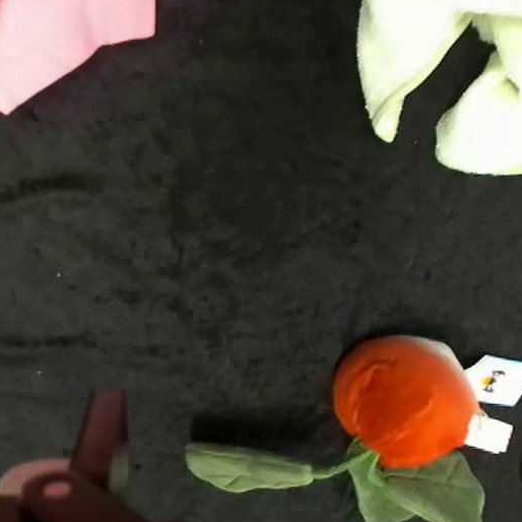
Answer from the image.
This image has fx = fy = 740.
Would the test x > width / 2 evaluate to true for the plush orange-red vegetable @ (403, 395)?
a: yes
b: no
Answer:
a
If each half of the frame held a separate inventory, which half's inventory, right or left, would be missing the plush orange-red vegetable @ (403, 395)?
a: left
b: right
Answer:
a
